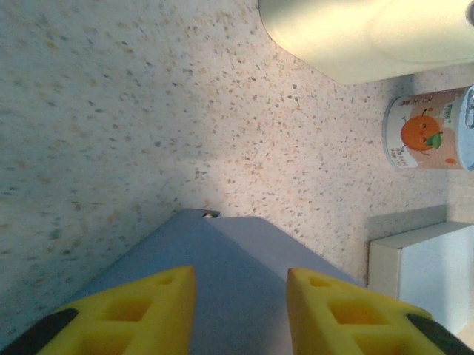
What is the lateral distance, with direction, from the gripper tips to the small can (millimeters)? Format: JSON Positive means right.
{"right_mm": 161}
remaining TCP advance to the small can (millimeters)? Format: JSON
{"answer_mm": 175}
